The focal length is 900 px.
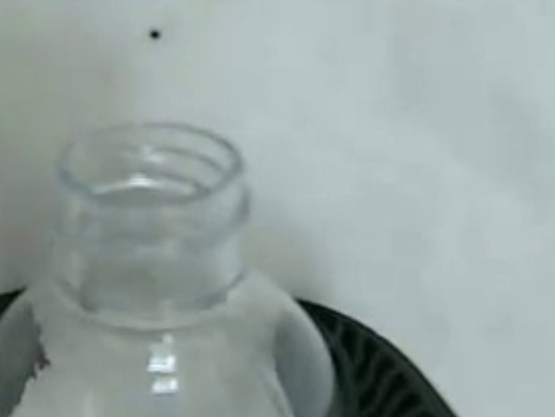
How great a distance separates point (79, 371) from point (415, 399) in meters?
0.044

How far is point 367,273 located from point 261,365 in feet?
0.062

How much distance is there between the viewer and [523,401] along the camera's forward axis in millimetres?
133

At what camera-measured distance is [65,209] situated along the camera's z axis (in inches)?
4.55

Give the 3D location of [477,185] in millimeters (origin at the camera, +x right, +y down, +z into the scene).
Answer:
(25, -3, 118)

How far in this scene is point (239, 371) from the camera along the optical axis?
121 mm

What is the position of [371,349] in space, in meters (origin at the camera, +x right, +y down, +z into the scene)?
(0.012, 0.018, 0.117)

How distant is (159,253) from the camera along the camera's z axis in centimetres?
11.8

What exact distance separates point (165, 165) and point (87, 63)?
0.016 metres

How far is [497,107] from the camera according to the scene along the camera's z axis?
0.373 ft

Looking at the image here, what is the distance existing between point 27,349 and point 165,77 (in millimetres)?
41

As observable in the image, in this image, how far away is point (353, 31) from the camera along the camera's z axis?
4.28 inches

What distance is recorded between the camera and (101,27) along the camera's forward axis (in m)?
0.107

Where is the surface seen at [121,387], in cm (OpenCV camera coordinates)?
(-2.1, 2.4, 12.0)

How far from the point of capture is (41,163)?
4.50 inches

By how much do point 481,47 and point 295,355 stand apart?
0.045 m

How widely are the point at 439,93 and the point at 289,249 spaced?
28 millimetres

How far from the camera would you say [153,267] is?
0.118 metres
